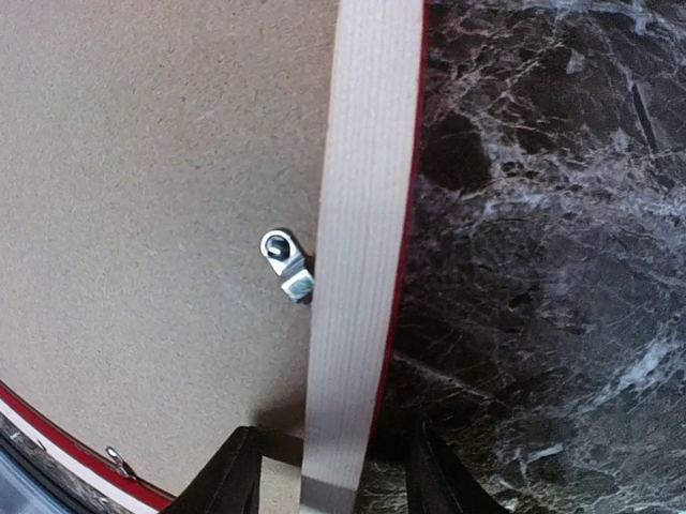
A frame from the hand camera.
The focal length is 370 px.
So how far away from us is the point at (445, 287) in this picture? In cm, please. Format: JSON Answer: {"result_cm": 8}
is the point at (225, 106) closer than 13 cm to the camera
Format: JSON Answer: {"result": true}
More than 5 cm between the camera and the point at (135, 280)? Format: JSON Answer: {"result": true}
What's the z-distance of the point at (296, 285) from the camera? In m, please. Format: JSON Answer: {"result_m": 0.08}
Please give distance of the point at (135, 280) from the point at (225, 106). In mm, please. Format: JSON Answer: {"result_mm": 57}
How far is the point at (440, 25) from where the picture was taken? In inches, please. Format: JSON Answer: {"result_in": 3}
